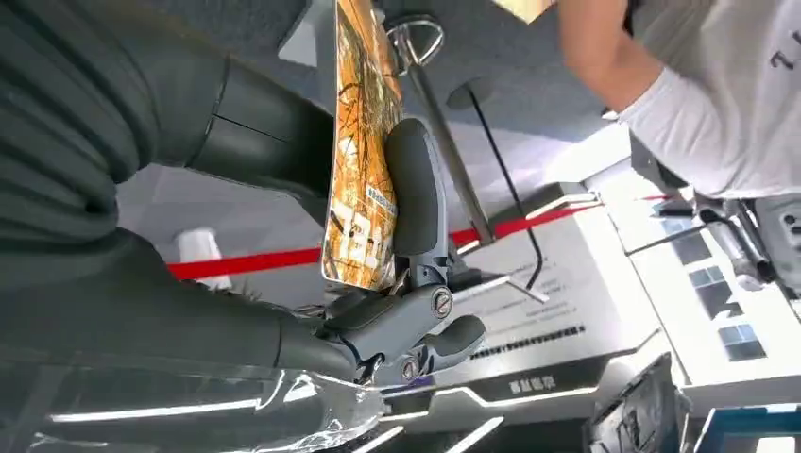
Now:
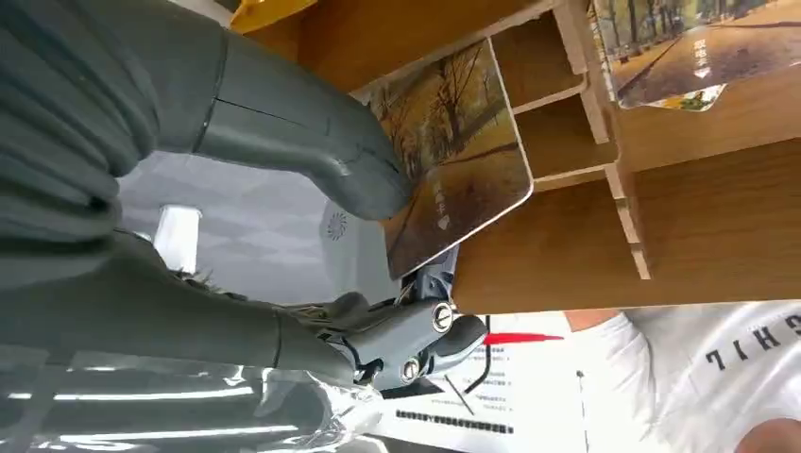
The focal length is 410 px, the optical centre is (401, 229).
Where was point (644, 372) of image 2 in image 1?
[710, 112]
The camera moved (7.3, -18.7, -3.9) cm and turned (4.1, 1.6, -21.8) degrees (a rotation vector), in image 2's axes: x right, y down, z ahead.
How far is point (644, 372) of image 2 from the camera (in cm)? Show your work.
Same point in image 1: (710, 112)
Lens distortion: small
Without the rotation = (710, 112) rotated by (-4.1, -1.6, 21.8) degrees = (706, 261)
Shift in y = 261 - 372 = -111 px
Pixels from centre = 261 - 229 = 32 px
Depth = (focal length * move down - pixels from centre * move ahead) / shift = (410 * (-18.7) - 32 * (-3.9)) / (-111) = (-7667 - (-124.8)) / (-111) = -7542.2 / (-111) = 67.9 cm
